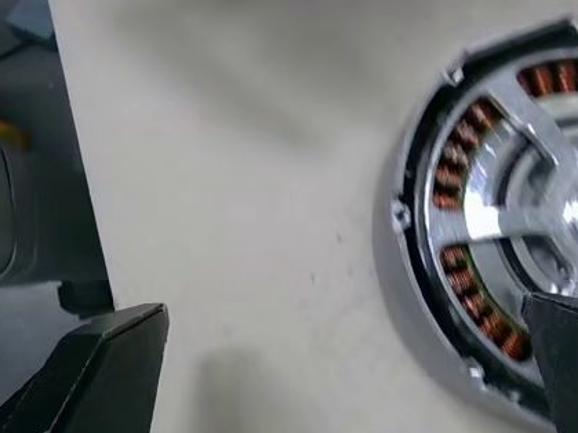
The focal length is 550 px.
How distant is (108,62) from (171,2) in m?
0.026

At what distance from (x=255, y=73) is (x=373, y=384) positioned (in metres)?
0.092

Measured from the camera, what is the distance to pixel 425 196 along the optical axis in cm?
12.9

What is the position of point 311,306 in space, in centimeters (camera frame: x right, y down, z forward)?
(0.6, 2.4, 14.1)

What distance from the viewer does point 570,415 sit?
0.086 metres

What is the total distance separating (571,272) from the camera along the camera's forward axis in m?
0.122

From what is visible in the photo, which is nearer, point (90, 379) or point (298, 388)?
point (90, 379)

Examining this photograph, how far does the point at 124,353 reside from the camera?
0.080 metres

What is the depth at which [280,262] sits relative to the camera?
0.472ft

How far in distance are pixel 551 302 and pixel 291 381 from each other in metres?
0.066

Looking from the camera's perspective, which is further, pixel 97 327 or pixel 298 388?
pixel 298 388

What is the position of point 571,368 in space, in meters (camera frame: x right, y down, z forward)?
(0.047, 0.025, 0.087)

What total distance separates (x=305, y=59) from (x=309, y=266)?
0.061 metres

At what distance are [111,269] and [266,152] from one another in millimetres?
53

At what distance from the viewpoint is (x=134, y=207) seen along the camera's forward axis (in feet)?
0.475

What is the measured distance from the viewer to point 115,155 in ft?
0.486

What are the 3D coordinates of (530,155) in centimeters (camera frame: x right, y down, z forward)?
(5.8, -1.4, 13.0)

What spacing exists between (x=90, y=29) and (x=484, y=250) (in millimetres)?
124

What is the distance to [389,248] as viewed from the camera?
142 millimetres

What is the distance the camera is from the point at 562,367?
9.0 cm

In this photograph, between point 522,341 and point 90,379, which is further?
point 522,341
